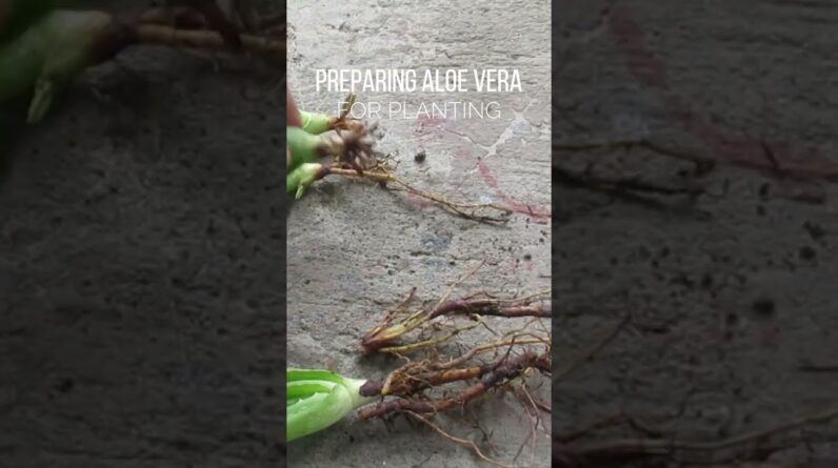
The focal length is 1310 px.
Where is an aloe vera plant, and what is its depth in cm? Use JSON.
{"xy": [319, 400], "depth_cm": 77.7}
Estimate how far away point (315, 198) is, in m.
0.79
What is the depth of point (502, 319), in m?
0.78
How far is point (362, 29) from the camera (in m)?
0.78
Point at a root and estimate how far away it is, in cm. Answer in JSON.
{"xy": [467, 393], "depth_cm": 78.7}
